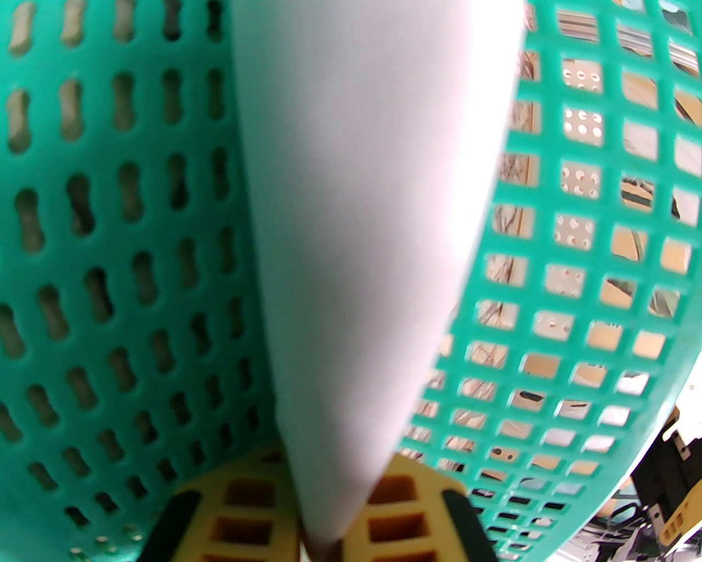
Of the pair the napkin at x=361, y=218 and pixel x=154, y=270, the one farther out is pixel x=154, y=270.
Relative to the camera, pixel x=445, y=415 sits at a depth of 84 millimeters.
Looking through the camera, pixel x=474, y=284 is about 72 millimeters away.
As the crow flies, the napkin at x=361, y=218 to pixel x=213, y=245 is 41 millimeters.
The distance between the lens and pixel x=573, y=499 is 73 millimeters.
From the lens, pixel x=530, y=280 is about 66 millimeters away.
